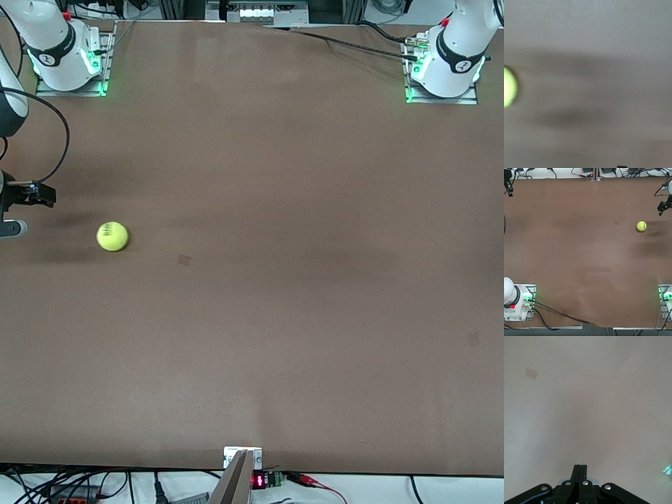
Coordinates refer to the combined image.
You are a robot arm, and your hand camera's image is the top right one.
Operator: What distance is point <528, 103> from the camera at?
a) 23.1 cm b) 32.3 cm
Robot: b
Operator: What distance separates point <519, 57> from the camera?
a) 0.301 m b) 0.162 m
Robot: a
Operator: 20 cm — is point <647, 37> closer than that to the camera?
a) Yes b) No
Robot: b
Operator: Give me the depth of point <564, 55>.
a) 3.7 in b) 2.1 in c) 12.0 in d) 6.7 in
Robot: c
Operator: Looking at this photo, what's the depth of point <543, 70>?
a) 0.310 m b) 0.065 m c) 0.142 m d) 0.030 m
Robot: a
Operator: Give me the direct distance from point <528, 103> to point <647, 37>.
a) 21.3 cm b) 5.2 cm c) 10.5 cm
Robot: a
